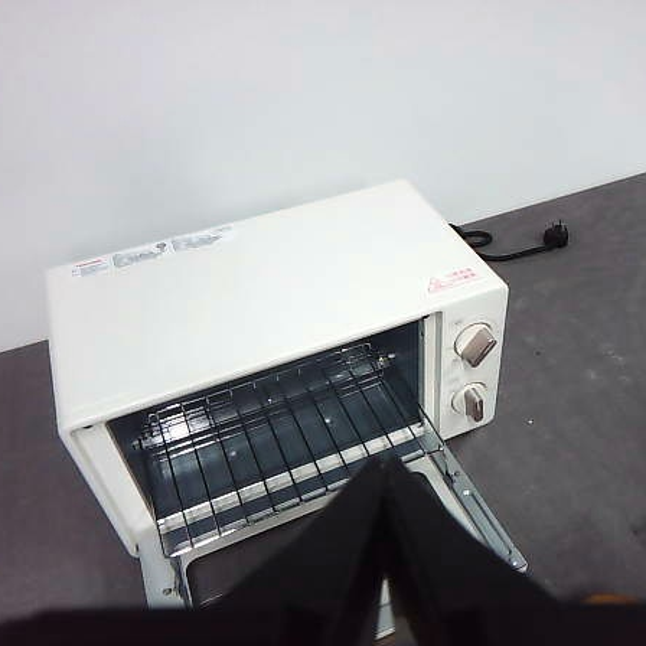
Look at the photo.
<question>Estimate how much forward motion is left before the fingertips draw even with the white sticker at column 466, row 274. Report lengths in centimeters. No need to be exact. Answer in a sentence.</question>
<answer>In the gripper's forward direction, the gap from the tips to the white sticker at column 466, row 274 measures 43 cm.</answer>
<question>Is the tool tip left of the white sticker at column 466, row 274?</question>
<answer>yep</answer>
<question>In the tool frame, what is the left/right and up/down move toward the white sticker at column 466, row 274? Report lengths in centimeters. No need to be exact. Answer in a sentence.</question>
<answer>In the gripper's frame, pointing the fingers straight at the white sticker at column 466, row 274 calls for a shift of 7 cm to the right and 7 cm down.</answer>
